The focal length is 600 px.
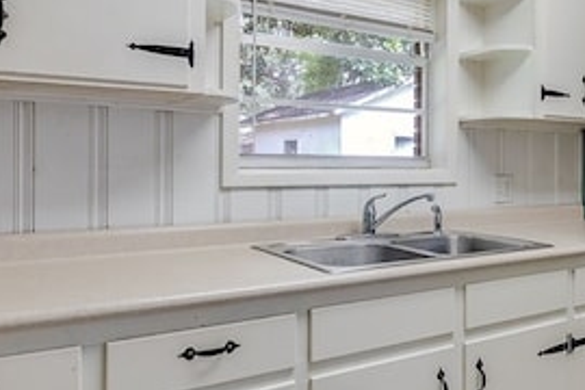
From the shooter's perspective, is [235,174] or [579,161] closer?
[235,174]

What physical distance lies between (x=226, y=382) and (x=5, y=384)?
1.33ft

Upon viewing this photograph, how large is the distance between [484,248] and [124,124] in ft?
4.19

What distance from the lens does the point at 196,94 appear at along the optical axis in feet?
5.39

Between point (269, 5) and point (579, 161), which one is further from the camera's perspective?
point (579, 161)

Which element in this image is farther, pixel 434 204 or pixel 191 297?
pixel 434 204

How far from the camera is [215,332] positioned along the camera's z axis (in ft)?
4.46

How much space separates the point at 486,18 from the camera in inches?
95.1

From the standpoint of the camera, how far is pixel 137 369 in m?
1.30

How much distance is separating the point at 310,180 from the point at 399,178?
1.25ft

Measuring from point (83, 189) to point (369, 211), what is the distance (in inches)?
35.0

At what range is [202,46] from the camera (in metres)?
1.62

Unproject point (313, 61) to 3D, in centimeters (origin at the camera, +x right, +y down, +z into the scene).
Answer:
(9, -50, 223)

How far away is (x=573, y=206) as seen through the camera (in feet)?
8.67

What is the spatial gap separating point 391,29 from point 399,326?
4.17 ft

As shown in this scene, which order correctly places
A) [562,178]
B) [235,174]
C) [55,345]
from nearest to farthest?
[55,345], [235,174], [562,178]

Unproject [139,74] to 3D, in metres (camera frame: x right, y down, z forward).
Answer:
(-0.35, -0.30, 1.56)

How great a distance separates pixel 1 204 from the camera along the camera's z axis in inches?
67.8

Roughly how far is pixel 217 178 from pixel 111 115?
36 centimetres

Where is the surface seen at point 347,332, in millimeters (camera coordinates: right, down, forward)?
(150, 338, 1493)

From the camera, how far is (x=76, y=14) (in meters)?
1.49

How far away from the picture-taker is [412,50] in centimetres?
240

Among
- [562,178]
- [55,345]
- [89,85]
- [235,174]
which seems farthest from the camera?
[562,178]
